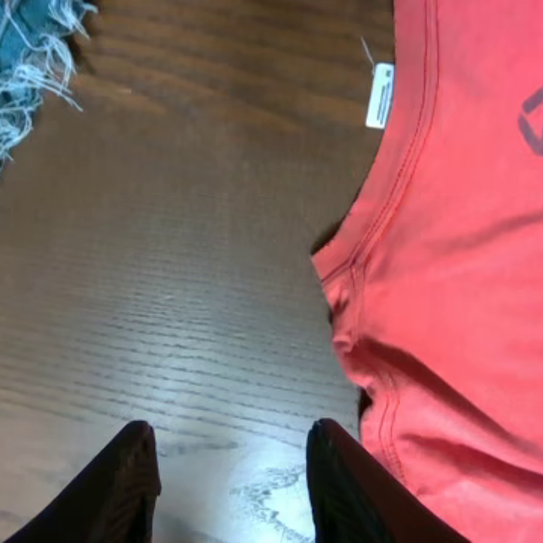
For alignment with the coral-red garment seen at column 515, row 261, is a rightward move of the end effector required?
Yep.

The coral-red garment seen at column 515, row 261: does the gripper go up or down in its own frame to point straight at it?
Down.

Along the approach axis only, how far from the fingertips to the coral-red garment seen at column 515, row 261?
Approx. 17.5 cm.

